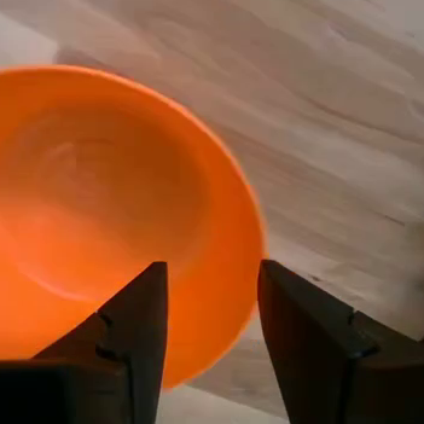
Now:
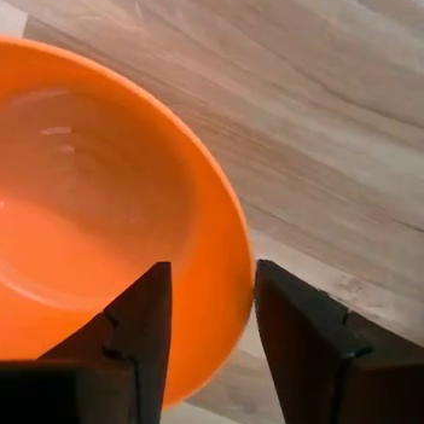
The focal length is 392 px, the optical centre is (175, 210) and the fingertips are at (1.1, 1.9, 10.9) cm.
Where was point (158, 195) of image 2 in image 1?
[171, 196]
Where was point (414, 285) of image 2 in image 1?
[391, 269]
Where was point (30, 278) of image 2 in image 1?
[55, 275]
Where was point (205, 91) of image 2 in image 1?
[212, 105]
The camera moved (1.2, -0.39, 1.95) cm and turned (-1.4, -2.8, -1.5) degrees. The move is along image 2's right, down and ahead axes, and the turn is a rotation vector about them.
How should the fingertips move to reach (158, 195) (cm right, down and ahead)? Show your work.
Same point in image 1: (171, 196)
Lens distortion: small
With the camera's turn undone = (171, 196) rotated by (1.4, 2.8, 1.5) degrees = (191, 187)
Parallax in x = 191 − 158 = 33 px
Pixels from centre = 191 − 175 = 16 px
Depth = (focal length × move right − pixels from centre × move ahead) / parallax = (392 × 1.2 − 16 × 1.95) / 33 = (470.4 − 31.2) / 33 = 439.2 / 33 = 13.3 cm
Right of the camera = (x − centre x) × depth / focal length = (158 − 175) × 13.3 / 392 = -0.6 cm
Down from the camera = (y − centre y) × depth / focal length = (195 − 210) × 13.3 / 392 = -0.5 cm
From the fingertips = (right, down, depth) − fingertips = (-0.6, -0.5, 13.3) − (1.1, 1.9, 10.9) = (-1.7, -2.4, 2.4) cm
Would the fingertips close on that exact spot? no
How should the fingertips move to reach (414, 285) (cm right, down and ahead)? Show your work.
Same point in image 1: (391, 269)
Lens distortion: small
With the camera's turn undone = (391, 269) rotated by (1.4, 2.8, 1.5) degrees = (414, 267)
Parallax in y = 267 − 285 = -18 px
Pixels from centre = 267 − 210 = 57 px
Depth = (focal length × move down − pixels from centre × move ahead) / parallax = (392 × (-0.39) − 57 × 1.95) / (-18) = (-152.88 − 111.15) / (-18) = -264.03 / (-18) = 14.7 cm
Right of the camera ≈ 9.1 cm
Down from the camera ≈ 2.9 cm
From the fingertips = (right, down, depth) − fingertips = (9.1, 2.9, 14.7) − (1.1, 1.9, 10.9) = (8.0, 1.0, 3.8) cm
Would the fingertips close on that exact spot? no
